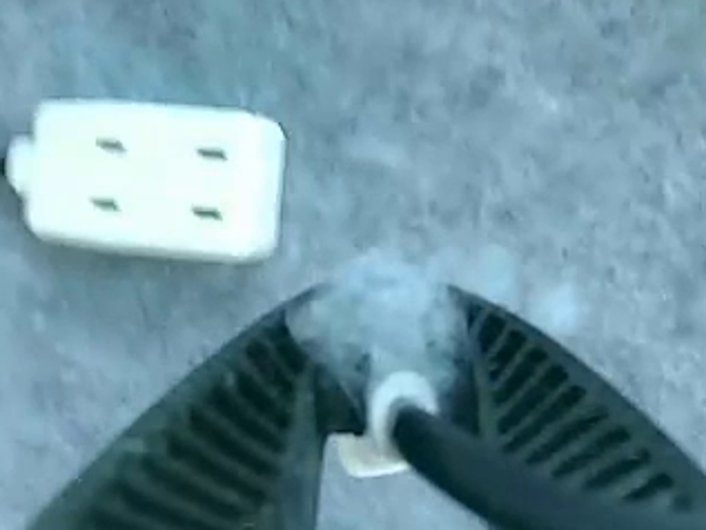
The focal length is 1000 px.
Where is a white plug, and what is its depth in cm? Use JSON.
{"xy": [119, 177], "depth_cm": 20.5}
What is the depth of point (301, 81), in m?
0.220
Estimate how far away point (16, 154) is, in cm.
21.3
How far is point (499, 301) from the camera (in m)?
0.216
